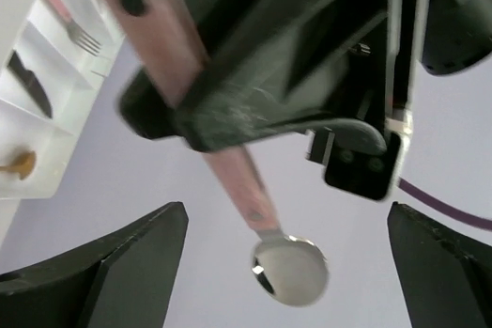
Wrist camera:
> If the black knife at (29, 81) were slid straight up to the top edge of the photo, would it still be in the left half?
Yes.
> Which side of the image centre is crowded by the black knife at (29, 81), left or right?
Left.
> Suppose a depth sensor's output is colored so far things are bright and near things are dark. Which of the black knife at (29, 81) or the pink-handled utensil at (167, 59) shows up brighter?
The black knife.
> To get the pink-handled utensil at (167, 59) out of the picture by the shortest sideways route, do I slide it left or right?
Left.
